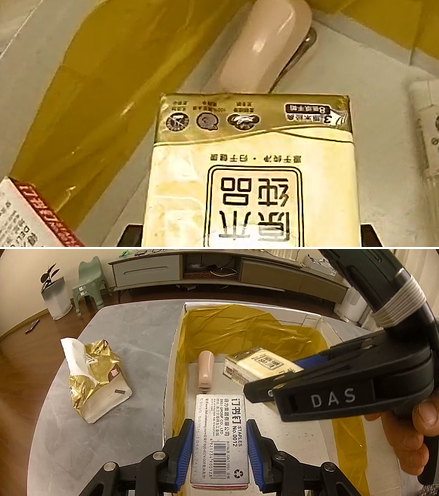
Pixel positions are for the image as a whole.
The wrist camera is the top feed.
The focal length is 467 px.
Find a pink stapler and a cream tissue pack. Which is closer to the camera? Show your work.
Pink stapler: at (264, 39), depth ≈ 21.0 cm
Cream tissue pack: at (251, 235), depth ≈ 10.3 cm
Depths: 10.3 < 21.0
Closer: cream tissue pack
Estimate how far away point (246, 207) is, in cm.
10.7
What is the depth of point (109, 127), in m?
0.199
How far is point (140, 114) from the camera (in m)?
0.216
